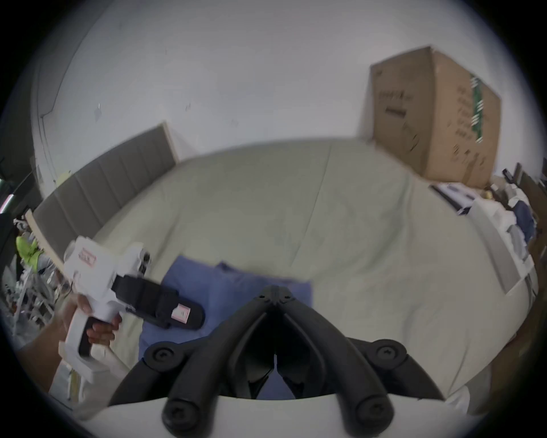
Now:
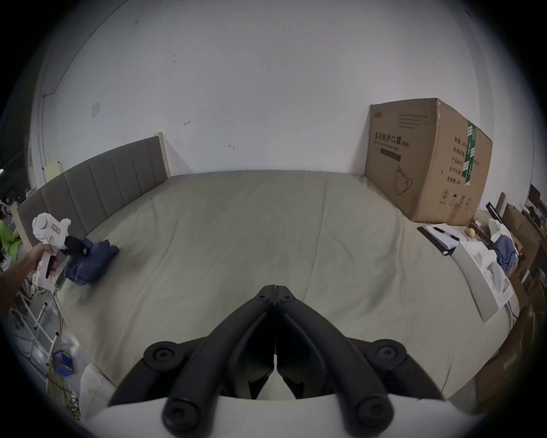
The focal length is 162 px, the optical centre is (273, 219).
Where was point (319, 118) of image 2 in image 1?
[318, 84]
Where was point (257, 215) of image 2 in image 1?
[258, 181]
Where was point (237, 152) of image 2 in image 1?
[241, 129]
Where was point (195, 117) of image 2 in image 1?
[195, 101]
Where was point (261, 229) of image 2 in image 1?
[260, 192]
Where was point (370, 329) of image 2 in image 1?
[373, 289]
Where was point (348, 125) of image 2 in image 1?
[349, 88]
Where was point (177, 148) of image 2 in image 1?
[182, 134]
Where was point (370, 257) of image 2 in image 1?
[374, 212]
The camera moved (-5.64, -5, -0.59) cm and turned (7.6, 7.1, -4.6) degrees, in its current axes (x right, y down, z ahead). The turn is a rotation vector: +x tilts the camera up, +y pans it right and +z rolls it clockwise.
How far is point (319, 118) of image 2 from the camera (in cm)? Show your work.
Same point in image 1: (318, 84)
Lens distortion: too large to triangulate
Depth by eye ≈ 85.3 cm
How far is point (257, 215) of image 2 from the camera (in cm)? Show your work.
Same point in image 1: (258, 181)
Lens distortion: small
Corrected for the turn = (258, 181) rotated by (-7.6, -7.1, 4.6) degrees = (240, 201)
Disparity in x = 240 - 257 = -17 px
Pixels from centre = 240 - 273 = -33 px
Depth = (focal length * move right - pixels from centre * move ahead) / disparity = (162 * (-5.64) - (-33) * (-0.59)) / (-17) = (-913.68 - 19.47) / (-17) = -933.15 / (-17) = 54.9 cm
